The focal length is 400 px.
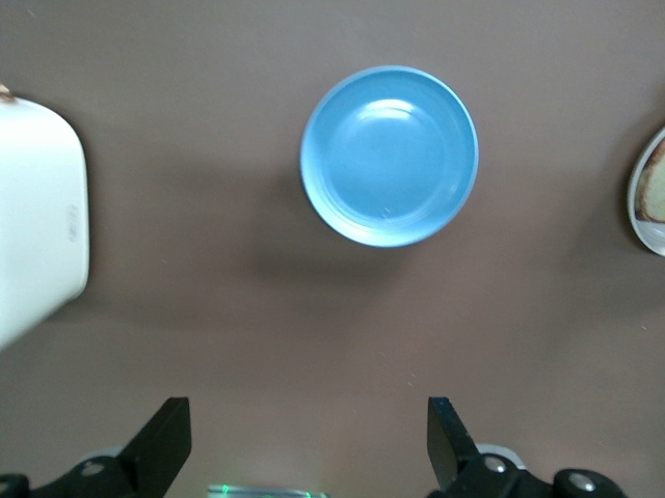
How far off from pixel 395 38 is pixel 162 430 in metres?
0.43

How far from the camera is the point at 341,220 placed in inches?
18.96

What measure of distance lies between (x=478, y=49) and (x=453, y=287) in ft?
0.95

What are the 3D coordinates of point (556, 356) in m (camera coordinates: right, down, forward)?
(0.325, 0.152, 0.589)

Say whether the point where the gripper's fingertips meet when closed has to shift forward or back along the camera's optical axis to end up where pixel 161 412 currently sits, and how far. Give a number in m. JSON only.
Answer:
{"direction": "back", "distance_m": 0.028}

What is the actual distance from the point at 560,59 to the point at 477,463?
487 millimetres

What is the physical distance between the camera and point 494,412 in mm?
620

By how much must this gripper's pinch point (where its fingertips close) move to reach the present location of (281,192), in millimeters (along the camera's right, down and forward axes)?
(-56, -136, 318)

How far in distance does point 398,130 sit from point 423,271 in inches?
7.25

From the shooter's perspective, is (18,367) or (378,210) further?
(18,367)

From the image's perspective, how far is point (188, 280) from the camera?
1.692 feet

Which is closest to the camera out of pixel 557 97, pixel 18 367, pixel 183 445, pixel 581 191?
pixel 183 445

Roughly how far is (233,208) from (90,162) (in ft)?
0.55

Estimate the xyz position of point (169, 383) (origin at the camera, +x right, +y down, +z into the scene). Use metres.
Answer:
(-0.236, 0.185, 0.569)

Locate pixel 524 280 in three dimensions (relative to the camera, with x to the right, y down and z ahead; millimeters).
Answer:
(255, 37, 543)

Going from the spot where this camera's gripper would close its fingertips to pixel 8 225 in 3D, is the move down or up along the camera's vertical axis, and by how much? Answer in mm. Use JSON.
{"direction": "up", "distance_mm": 86}

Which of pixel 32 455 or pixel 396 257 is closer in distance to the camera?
pixel 396 257

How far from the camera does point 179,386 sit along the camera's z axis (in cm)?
57.2

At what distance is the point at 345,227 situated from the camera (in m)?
0.48

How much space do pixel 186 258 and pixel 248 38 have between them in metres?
0.27

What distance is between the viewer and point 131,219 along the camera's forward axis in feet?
1.59

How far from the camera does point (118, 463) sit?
0.360ft

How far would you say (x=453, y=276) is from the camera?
21.06 inches

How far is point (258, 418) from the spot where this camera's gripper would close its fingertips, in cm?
48.5

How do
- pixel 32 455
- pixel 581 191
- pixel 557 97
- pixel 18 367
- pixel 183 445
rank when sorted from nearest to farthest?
pixel 183 445 → pixel 557 97 → pixel 581 191 → pixel 18 367 → pixel 32 455

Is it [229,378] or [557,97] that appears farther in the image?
[229,378]

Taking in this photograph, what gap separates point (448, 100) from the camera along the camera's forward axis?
43.7cm
